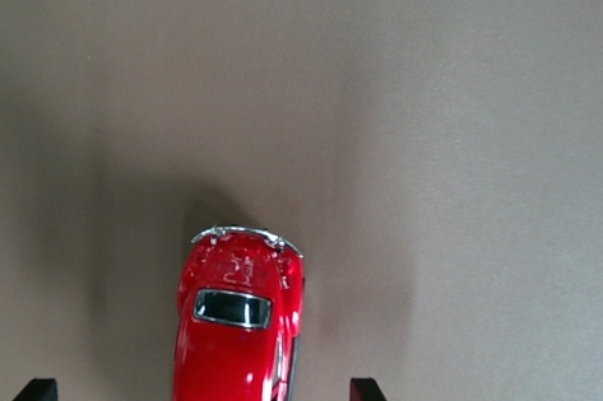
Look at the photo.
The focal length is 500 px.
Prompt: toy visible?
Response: yes

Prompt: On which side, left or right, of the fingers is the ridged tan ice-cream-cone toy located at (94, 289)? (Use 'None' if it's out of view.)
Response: None

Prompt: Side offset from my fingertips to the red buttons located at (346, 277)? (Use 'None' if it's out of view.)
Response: None

